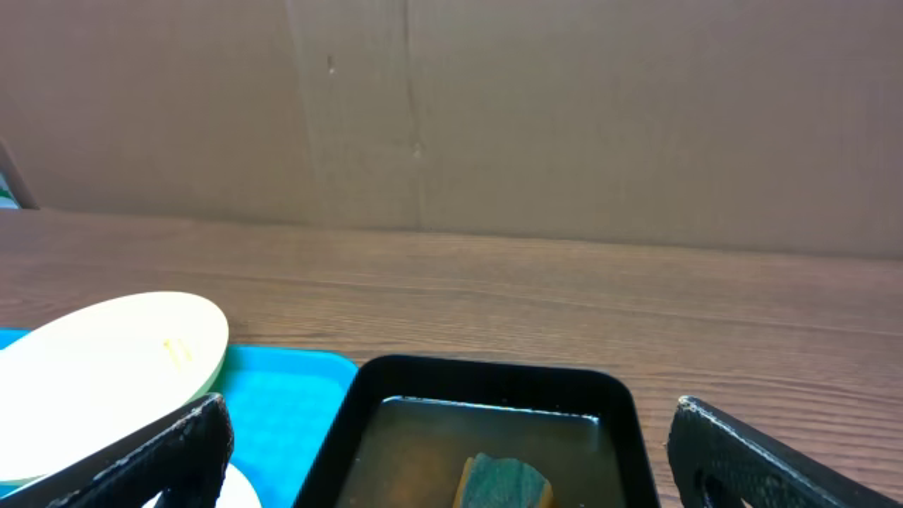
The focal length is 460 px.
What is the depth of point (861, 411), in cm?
32.6
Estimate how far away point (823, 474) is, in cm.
6.2
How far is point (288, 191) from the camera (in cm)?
66.3
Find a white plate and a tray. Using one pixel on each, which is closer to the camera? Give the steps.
White plate: pixel (110, 366), depth ≈ 37.9 cm
Tray: pixel (433, 409), depth ≈ 34.1 cm
Depths: 34.1 < 37.9
Closer to the camera: tray
